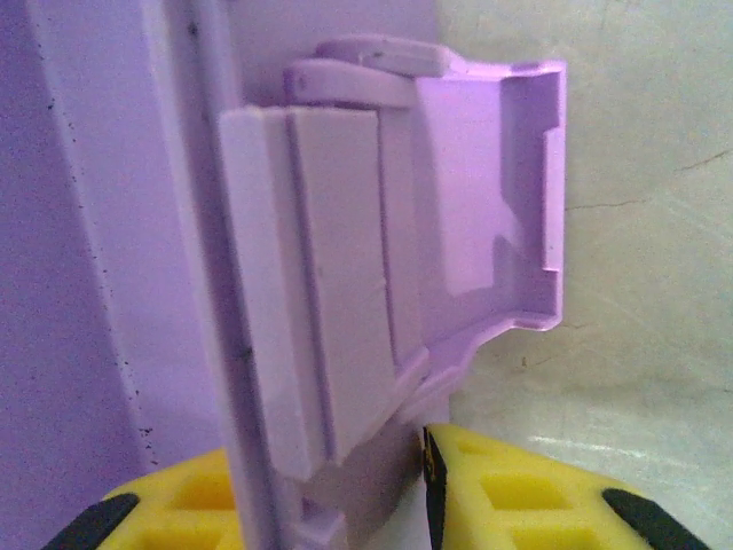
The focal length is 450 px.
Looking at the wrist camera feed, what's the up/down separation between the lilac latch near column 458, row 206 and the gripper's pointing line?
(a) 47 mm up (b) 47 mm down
a
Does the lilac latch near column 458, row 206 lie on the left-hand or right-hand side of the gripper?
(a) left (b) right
b
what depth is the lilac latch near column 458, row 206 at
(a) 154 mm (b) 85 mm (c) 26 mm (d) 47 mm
b
